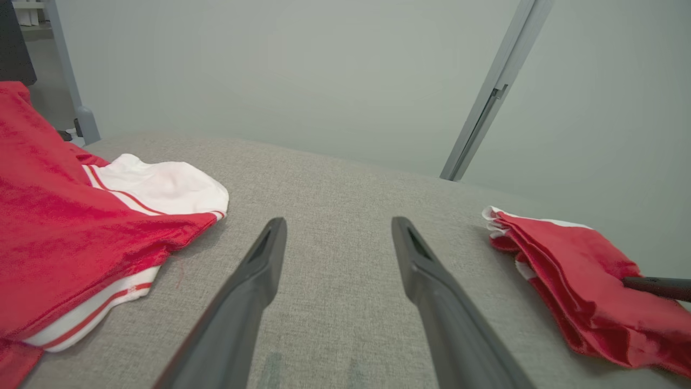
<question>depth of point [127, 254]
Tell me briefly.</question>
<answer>That's 16.2 centimetres.</answer>
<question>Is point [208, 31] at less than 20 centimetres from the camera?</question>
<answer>No</answer>
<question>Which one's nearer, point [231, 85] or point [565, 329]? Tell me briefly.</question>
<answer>Point [565, 329] is nearer the lens.</answer>
